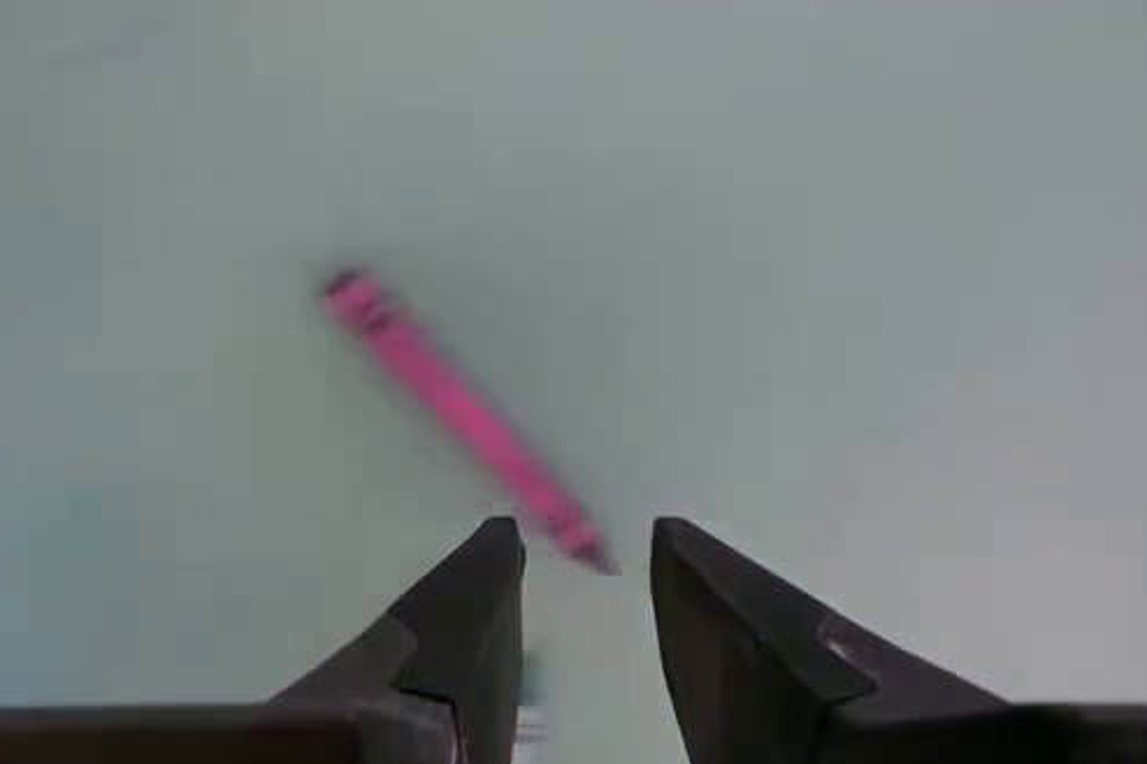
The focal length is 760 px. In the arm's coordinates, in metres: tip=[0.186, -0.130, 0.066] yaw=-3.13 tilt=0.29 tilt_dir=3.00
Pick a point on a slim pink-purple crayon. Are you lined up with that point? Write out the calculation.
Slim pink-purple crayon: pixel (467, 423)
Going straight down, the gripper lands at: (491, 419)
Offset right in the picture: about -0.005 m
Offset up in the picture: about -0.001 m
Picture right, in the arm's axes = (cos(yaw), sin(yaw)) = (cos(-3.13), sin(-3.13)) = (-1.000, -0.012)
Picture up, in the arm's axes = (-sin(yaw), cos(yaw)) = (0.012, -1.000)
Move = offset right * picture right + offset up * picture up = -0.005 * (-1.000, -0.012) + (-0.001) * (0.012, -1.000) = (0.005, 0.001) m
Goal = tip + move = (0.186, -0.130) + (0.005, 0.001) = (0.191, -0.129) m
Distance to move = sqrt(0.005^2 + 0.001^2) = 0.005 m
Lined up (within 0.02 m)? 0.005 < 0.02, so yes
